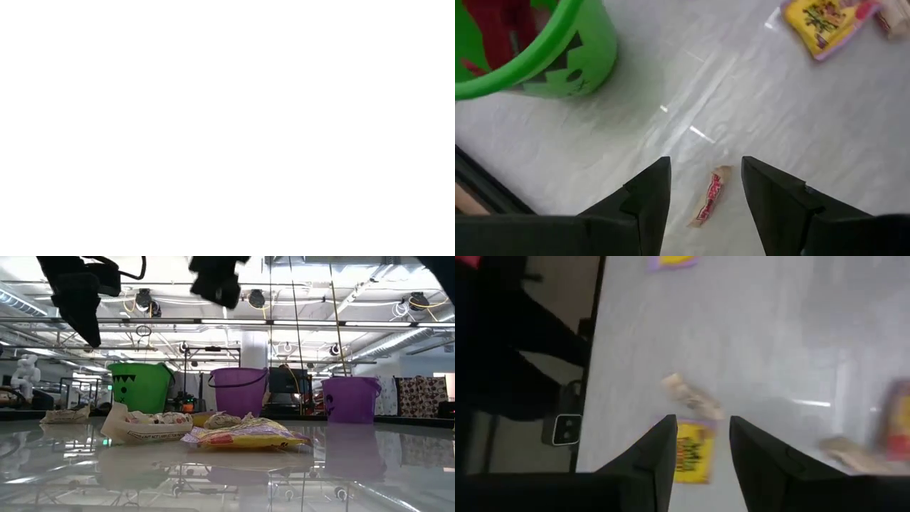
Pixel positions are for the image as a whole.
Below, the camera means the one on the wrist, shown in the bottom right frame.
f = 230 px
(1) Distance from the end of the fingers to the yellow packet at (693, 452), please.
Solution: 6.7 inches
